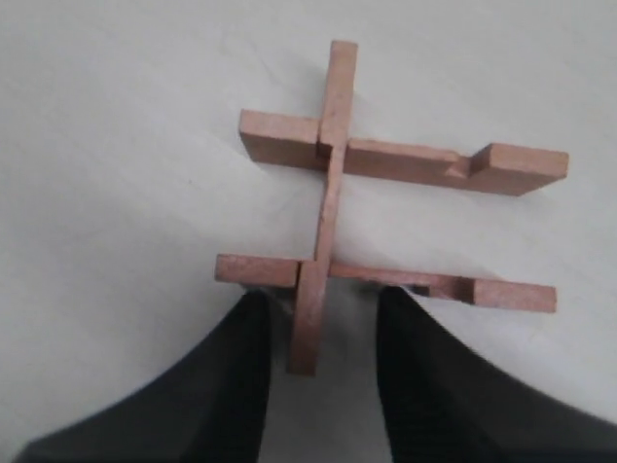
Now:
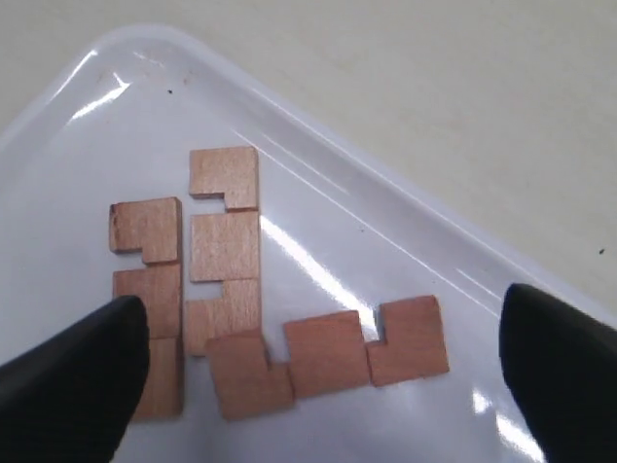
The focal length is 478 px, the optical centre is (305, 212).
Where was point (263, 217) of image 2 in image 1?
out of view
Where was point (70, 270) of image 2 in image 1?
out of view
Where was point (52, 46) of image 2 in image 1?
out of view
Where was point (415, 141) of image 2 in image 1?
out of view
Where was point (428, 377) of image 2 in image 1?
out of view
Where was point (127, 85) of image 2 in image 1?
out of view
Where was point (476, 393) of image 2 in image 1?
out of view
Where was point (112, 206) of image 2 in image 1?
out of view
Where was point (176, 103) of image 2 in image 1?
out of view
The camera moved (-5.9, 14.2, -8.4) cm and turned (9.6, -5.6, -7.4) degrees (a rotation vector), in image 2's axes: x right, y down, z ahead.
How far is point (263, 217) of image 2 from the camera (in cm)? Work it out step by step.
In image 1: out of view, so can't triangulate
Depth by eye ~ 17.8 cm
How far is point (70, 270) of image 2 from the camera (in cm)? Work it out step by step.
In image 1: out of view, so can't triangulate
Depth by eye ~ 17.4 cm
